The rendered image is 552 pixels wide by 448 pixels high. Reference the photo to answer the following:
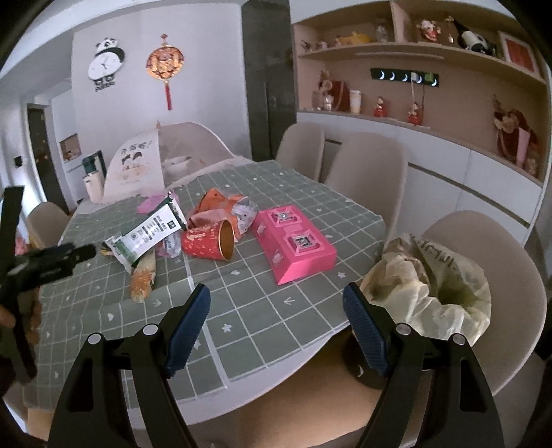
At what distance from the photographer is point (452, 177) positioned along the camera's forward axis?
2.345ft

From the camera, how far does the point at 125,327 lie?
0.816ft

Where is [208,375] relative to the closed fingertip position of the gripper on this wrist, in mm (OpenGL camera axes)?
(-82, -136, -76)

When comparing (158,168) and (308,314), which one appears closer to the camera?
(308,314)

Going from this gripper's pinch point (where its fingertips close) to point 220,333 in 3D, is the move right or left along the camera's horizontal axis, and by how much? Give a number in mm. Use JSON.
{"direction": "left", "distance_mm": 76}

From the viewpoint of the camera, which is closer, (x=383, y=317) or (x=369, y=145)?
(x=383, y=317)

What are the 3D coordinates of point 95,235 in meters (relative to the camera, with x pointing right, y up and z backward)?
(-0.551, -0.009, -0.474)

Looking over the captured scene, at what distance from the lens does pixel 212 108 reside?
1842 mm

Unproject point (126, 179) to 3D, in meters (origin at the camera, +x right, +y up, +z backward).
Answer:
(-0.603, 0.211, -0.681)

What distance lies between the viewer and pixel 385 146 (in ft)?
2.78

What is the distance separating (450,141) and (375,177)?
0.43m

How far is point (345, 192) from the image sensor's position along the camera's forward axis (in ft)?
3.37

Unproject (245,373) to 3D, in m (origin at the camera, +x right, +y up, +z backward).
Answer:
(-0.036, -0.166, -0.211)

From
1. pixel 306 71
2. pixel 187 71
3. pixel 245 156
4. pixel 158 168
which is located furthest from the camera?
pixel 245 156

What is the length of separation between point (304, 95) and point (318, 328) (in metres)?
1.64

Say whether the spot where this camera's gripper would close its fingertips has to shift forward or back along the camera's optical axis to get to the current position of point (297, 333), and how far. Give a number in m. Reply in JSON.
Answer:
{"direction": "forward", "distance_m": 0.125}

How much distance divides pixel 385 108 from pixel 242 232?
131.0 centimetres

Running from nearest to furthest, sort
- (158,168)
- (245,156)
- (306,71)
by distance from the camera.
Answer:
(158,168)
(306,71)
(245,156)

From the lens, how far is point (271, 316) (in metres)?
0.28

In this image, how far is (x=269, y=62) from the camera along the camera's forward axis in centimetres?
142.7

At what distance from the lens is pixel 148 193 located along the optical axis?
677 mm

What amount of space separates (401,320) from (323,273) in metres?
0.16

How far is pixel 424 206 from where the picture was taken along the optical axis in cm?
89.9

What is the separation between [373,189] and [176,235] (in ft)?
2.82

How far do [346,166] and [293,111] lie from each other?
82.0 centimetres

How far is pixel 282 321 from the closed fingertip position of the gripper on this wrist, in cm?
16.6

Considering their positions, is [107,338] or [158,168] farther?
[158,168]
